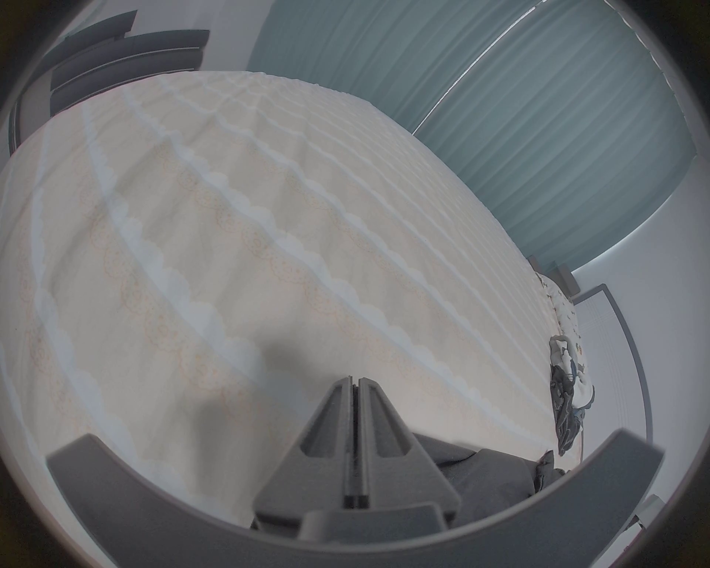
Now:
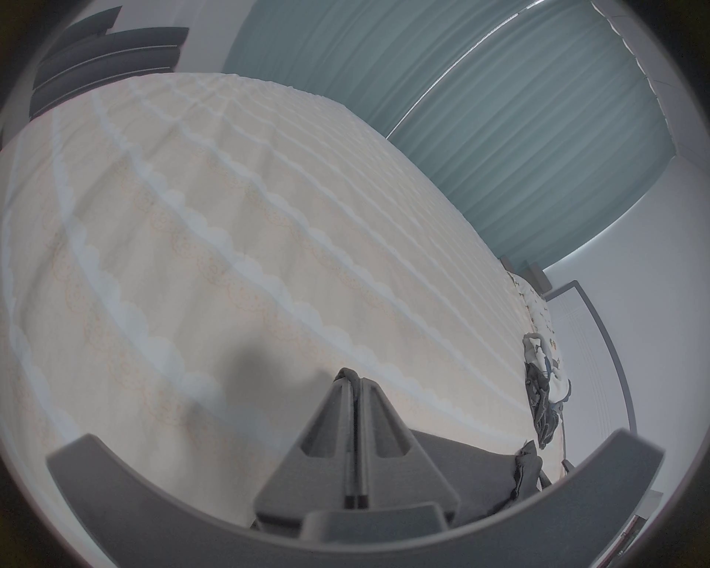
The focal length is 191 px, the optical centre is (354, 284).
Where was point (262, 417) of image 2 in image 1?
[298, 387]
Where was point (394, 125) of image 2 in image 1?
[420, 121]
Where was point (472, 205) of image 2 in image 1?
[500, 202]
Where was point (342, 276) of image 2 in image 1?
[377, 258]
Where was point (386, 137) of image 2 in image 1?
[412, 132]
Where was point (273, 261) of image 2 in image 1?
[313, 240]
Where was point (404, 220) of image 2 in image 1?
[434, 212]
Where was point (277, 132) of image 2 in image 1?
[309, 126]
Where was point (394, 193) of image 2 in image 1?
[423, 186]
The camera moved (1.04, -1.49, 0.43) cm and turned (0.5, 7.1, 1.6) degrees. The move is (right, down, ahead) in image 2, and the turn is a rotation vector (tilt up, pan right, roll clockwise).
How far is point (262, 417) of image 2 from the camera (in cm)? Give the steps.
Same point in image 1: (298, 387)
Lens distortion: too large to triangulate
Estimated depth ≈ 8.6 cm
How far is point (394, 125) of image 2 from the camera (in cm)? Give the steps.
Same point in image 1: (420, 121)
Lens distortion: too large to triangulate
Estimated depth ≈ 102.8 cm
